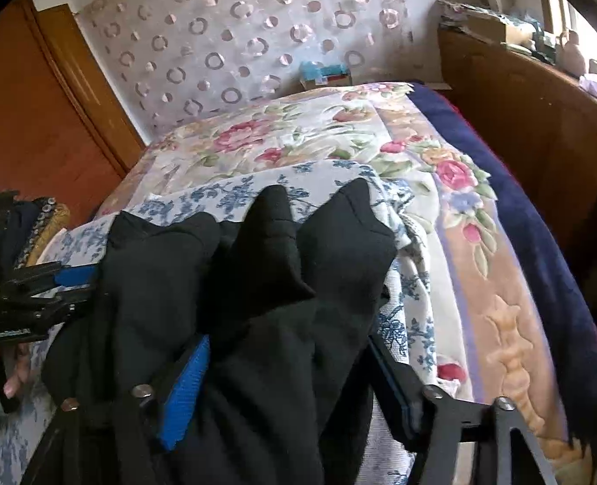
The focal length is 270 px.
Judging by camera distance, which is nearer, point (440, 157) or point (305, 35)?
point (440, 157)

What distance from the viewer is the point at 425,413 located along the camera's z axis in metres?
0.064

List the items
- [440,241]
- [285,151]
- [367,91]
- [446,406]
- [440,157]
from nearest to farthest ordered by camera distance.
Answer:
[446,406] < [440,241] < [440,157] < [285,151] < [367,91]

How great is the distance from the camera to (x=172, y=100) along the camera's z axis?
176.9 cm

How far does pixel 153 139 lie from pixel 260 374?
2492 mm

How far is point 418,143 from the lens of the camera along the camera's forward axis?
0.739 metres

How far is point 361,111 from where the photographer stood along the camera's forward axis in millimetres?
981

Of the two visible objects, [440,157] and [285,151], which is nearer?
[440,157]

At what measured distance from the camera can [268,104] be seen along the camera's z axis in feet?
4.170

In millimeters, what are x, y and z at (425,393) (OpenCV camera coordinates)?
(41, 46, 70)

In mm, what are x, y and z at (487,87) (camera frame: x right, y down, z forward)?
(970, -828, 987)

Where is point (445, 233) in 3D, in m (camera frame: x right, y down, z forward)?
(0.292, -0.024, 0.492)

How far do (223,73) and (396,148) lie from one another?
152.1cm

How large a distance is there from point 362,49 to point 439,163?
1.343m

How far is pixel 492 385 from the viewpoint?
28.2 centimetres

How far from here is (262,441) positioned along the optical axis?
2.81 inches

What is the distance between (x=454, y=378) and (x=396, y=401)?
0.344 meters

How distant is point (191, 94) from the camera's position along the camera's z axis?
174.1 centimetres

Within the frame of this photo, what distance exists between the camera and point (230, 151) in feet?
3.338

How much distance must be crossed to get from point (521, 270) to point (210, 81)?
81.01 inches

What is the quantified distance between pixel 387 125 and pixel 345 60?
41.65 inches

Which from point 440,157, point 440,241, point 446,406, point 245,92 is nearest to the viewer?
point 446,406

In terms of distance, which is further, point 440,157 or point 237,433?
point 440,157
